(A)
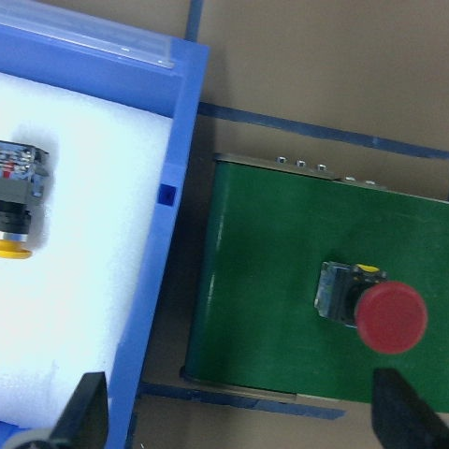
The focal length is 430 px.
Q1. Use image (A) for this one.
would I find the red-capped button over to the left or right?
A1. Right.

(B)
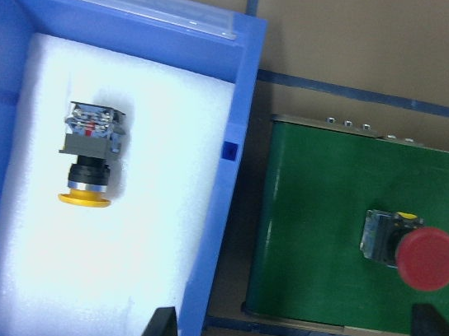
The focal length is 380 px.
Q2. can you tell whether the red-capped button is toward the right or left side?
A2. Right.

